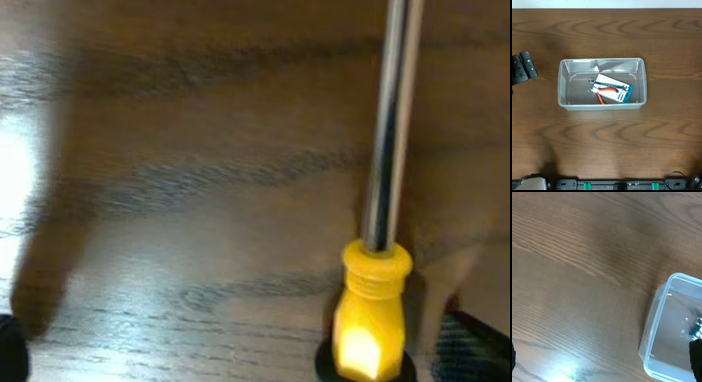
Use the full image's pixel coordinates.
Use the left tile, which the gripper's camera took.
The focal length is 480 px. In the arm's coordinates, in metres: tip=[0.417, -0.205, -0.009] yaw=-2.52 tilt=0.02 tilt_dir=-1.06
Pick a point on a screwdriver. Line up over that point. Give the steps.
Screwdriver: pixel (375, 313)
Where the gripper would land: (221, 342)
Error right in the picture ~ 0.025 m
Error up in the picture ~ 0.016 m
Picture right, in the arm's axes = (cos(yaw), sin(yaw)) = (cos(-2.52), sin(-2.52)) = (-0.813, -0.582)
Picture up, in the arm's axes = (-sin(yaw), cos(yaw)) = (0.582, -0.813)
Move = error right * picture right + error up * picture up = 0.025 * (-0.813, -0.582) + 0.016 * (0.582, -0.813) = (-0.011, -0.028) m
Target = tip + move = (0.417, -0.205) + (-0.011, -0.028) = (0.406, -0.233) m
Distance to move = sqrt((-0.011)**2 + (-0.028)**2) = 0.030 m
Lined up before the move (within 0.02 m)? 0.030 >= 0.02, so no
